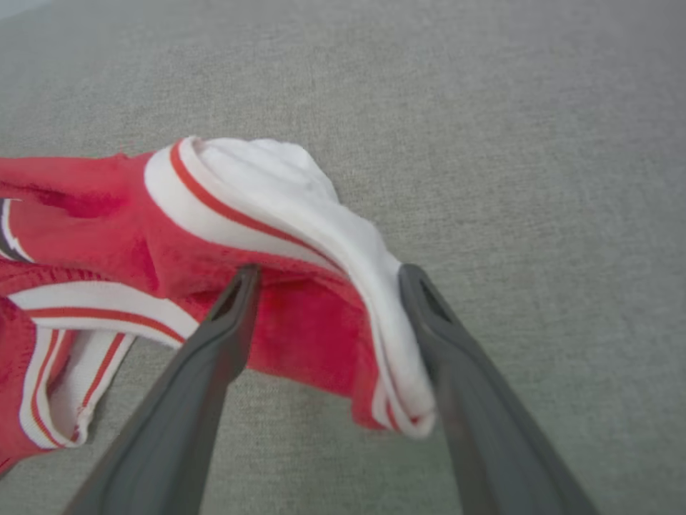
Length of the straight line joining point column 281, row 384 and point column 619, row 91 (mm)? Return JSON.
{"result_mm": 210}

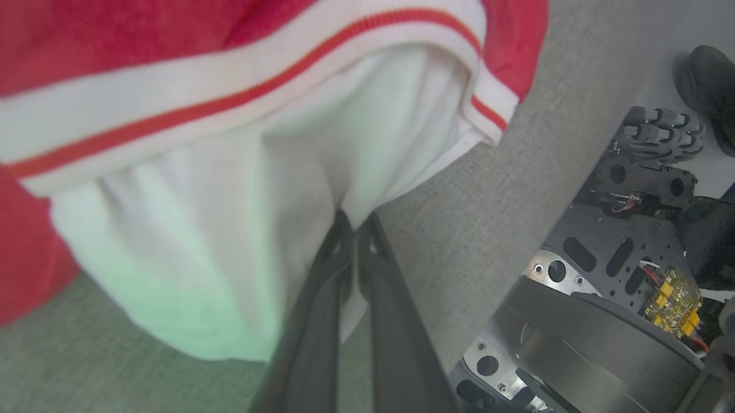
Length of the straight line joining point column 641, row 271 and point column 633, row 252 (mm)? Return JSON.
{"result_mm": 41}

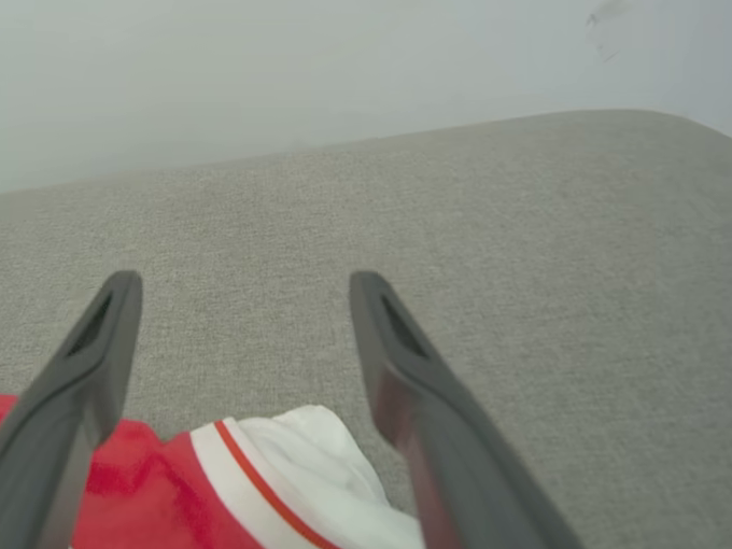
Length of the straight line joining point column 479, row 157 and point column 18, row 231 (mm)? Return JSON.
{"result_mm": 361}

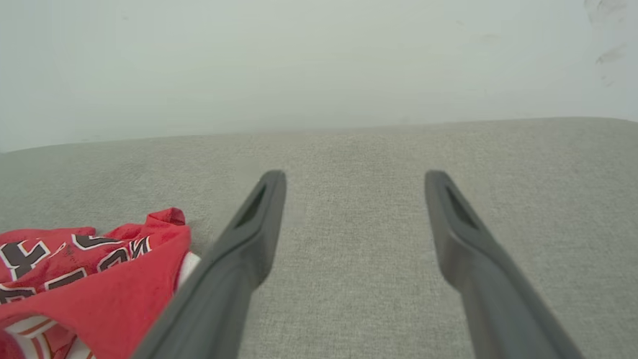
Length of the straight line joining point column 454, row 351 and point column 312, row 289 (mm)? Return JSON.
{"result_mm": 109}

